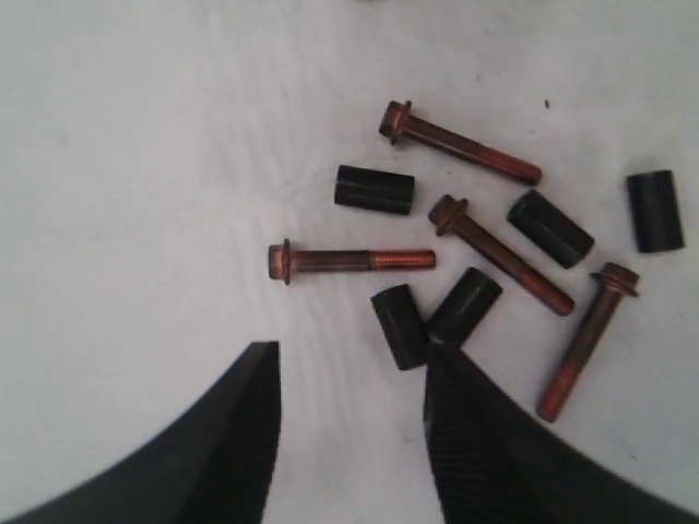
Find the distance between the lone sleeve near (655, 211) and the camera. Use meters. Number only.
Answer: 0.240
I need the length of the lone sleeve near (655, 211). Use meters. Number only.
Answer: 0.036
